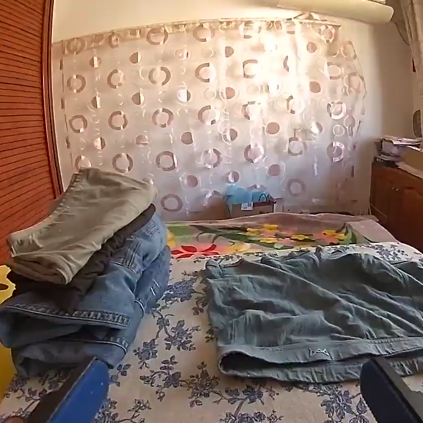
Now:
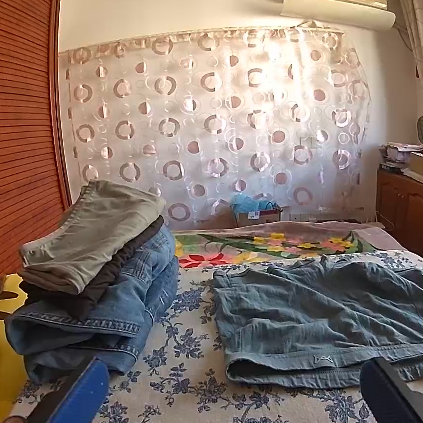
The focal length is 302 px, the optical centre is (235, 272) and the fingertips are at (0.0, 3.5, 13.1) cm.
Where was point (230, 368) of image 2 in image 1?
[223, 361]
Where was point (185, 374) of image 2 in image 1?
[176, 367]
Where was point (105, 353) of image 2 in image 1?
[94, 345]
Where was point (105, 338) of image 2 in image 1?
[94, 329]
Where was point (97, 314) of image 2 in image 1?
[85, 305]
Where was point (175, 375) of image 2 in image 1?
[165, 368]
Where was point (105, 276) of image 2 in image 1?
[94, 266]
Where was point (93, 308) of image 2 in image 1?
[81, 299]
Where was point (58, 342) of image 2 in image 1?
[45, 334]
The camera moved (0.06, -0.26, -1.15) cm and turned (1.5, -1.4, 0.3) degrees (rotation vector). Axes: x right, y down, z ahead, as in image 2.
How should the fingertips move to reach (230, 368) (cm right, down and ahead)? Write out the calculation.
Same point in image 1: (223, 361)
Lens distortion: small
Corrected for the turn = (223, 361) rotated by (-1.5, 1.4, -0.3) degrees = (231, 370)
Disparity in y = 370 − 368 = 2 px, too small to triangulate
Estimated depth ≈ 31.2 cm
Right of the camera ≈ -0.6 cm
Down from the camera ≈ 10.3 cm
From the fingertips = (right, down, depth) − fingertips = (-0.6, 10.3, 31.2) − (0.0, 3.5, 13.1) = (-0.6, 6.8, 18.1) cm
Is that point where the fingertips would close? no
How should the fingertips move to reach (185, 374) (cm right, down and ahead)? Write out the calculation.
Same point in image 1: (176, 367)
Lens distortion: small
Corrected for the turn = (176, 367) rotated by (-1.5, 1.4, -0.3) degrees = (184, 376)
Disparity in y = 376 − 374 = 2 px, too small to triangulate
Estimated depth ≈ 32.5 cm
Right of the camera ≈ -5.7 cm
Down from the camera ≈ 11.5 cm
From the fingertips = (right, down, depth) − fingertips = (-5.7, 11.5, 32.5) − (0.0, 3.5, 13.1) = (-5.7, 8.0, 19.4) cm
Is that point where the fingertips would close? no
